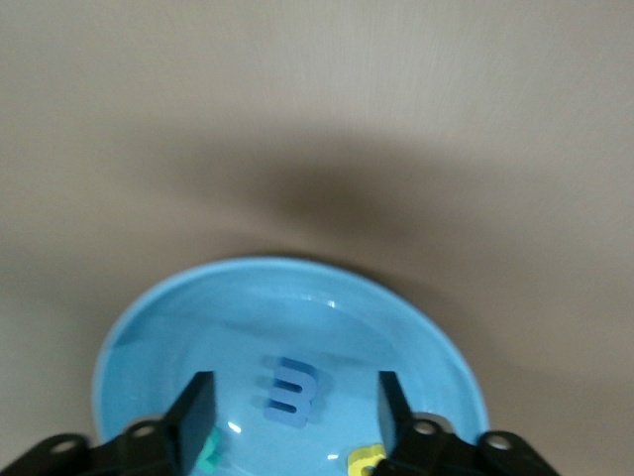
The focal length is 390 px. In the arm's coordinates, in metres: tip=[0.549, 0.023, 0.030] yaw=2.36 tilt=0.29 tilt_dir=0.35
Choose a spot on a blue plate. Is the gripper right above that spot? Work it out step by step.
Blue plate: at (295, 336)
Where the gripper would land: (307, 344)
Error right in the image ~ -0.006 m
Error up in the image ~ 0.004 m
Image right, in the arm's axes = (cos(yaw), sin(yaw)) = (cos(2.36), sin(2.36)) = (-0.710, 0.704)
Image up, in the arm's axes = (-sin(yaw), cos(yaw)) = (-0.704, -0.710)
Move = error right * image right + error up * image up = -0.006 * (-0.710, 0.704) + 0.004 * (-0.704, -0.710) = (0.001, -0.007) m
Target = tip + move = (0.549, 0.023) + (0.001, -0.007) = (0.550, 0.016) m
Length of the move = sqrt(0.001**2 + (-0.007)**2) = 0.007 m
Lined up (within 0.02 m)? 0.007 < 0.02, so yes
